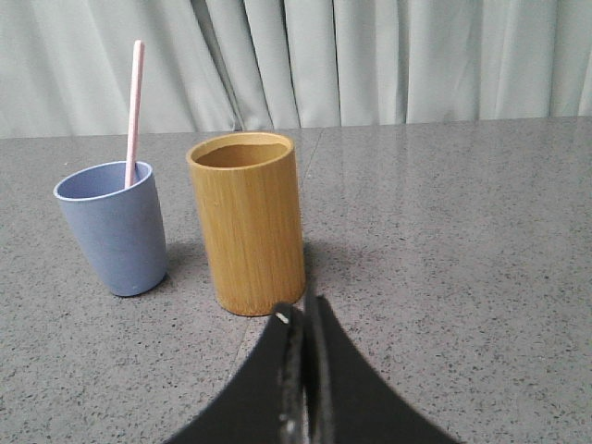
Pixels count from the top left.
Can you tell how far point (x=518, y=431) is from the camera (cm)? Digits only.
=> 26.3
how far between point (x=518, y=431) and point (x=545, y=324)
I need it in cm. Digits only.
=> 10.0
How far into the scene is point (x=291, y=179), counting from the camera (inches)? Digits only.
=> 13.7
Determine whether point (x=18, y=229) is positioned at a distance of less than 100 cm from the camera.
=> yes
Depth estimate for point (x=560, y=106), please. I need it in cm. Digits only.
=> 70.9
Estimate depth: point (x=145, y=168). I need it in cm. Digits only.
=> 40.7
